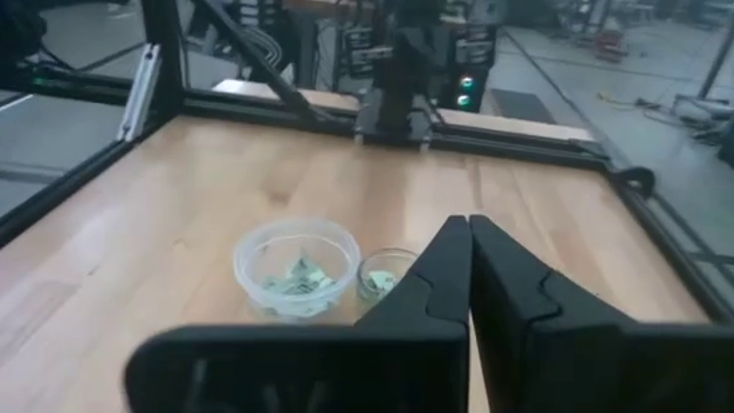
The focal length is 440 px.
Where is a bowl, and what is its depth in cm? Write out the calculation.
Position in the image: (298, 253)
Edges: (246, 292), (354, 238)
Span in the image = √((354 − 246)² + (292 − 238)²) = 121 px
Actual span ≈ 10.5 cm
Distance from the camera = focal length × actual span ÷ span in the image = 440 × 10.5 ÷ 121 = 38.2 cm
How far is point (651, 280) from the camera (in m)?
0.51
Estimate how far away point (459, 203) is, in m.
0.59
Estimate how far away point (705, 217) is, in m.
2.46
